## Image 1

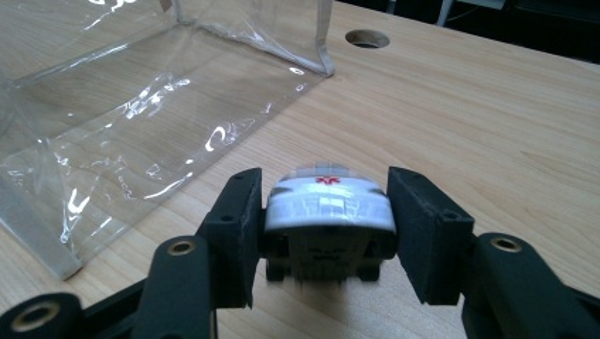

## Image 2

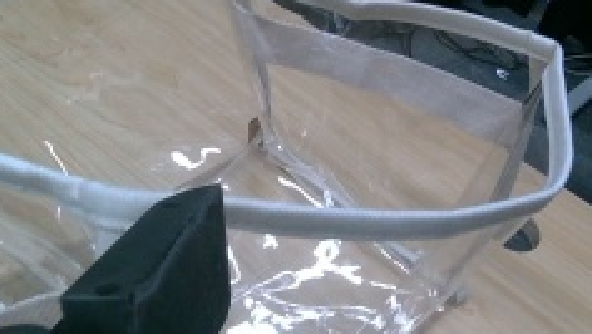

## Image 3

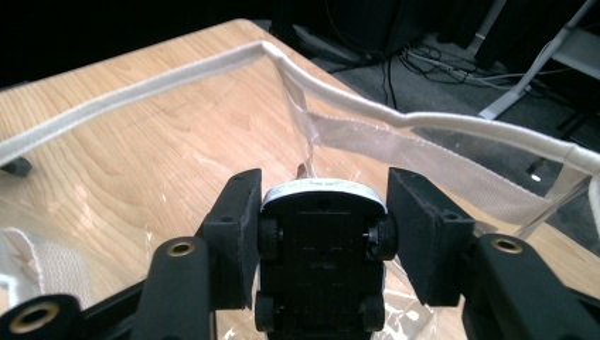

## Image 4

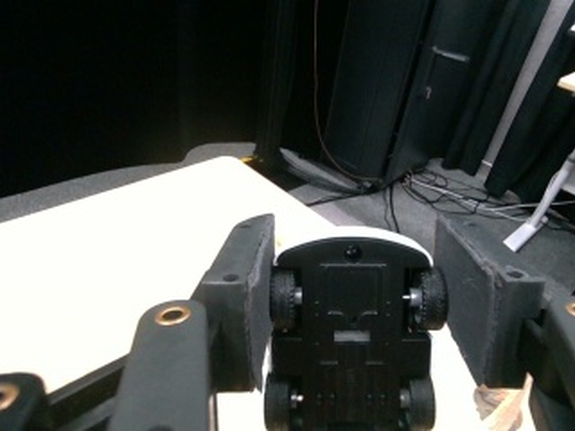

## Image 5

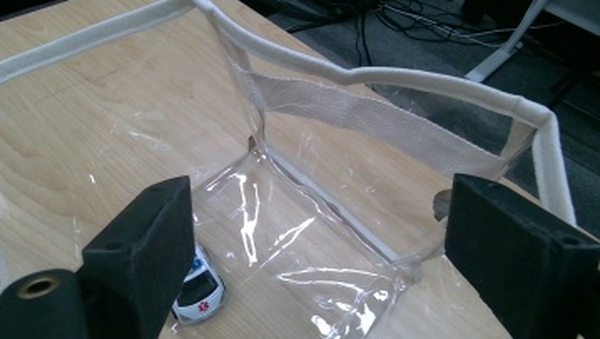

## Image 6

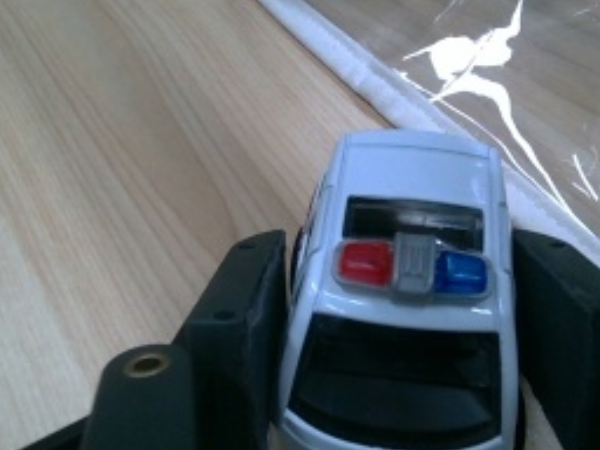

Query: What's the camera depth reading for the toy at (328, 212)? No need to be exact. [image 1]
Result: 85 mm
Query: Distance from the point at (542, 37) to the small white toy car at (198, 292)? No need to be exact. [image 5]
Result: 2056 mm
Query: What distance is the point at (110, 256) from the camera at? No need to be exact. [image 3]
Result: 285 mm
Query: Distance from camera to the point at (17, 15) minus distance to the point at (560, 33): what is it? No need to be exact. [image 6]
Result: 25 mm
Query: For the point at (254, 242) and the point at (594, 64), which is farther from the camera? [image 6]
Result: the point at (594, 64)
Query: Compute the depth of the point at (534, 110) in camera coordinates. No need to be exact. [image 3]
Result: 1583 mm
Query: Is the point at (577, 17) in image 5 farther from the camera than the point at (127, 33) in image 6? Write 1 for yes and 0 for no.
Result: 1
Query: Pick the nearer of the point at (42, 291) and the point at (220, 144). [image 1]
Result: the point at (42, 291)
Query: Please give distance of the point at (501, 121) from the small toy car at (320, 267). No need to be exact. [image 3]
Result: 1738 mm
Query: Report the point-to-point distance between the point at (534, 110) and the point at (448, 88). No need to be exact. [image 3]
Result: 452 mm
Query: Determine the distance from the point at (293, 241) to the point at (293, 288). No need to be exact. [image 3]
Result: 16 mm
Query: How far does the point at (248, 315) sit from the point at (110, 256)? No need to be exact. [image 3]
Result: 140 mm
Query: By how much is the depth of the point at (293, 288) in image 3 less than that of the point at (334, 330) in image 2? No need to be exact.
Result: 246 mm
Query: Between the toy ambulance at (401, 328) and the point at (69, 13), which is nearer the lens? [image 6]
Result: the toy ambulance at (401, 328)
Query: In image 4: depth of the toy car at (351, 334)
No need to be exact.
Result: 96 mm
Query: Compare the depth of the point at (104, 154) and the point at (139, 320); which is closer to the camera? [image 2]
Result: the point at (139, 320)
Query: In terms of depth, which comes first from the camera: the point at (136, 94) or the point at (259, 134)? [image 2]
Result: the point at (259, 134)
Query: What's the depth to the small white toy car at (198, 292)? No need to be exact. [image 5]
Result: 263 mm
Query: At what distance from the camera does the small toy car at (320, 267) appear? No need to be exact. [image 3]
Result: 95 mm
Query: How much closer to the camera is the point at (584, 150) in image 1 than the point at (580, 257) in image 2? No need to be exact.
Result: 185 mm
